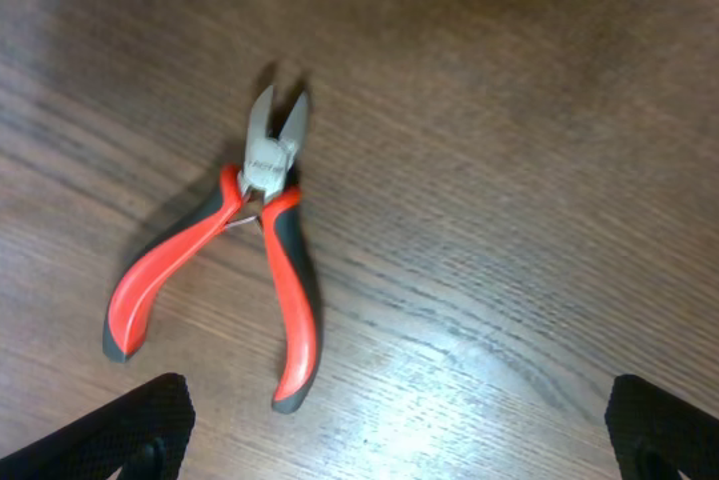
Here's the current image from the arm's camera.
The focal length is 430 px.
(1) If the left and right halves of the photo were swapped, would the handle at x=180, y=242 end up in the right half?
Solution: yes
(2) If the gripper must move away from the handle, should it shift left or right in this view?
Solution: right
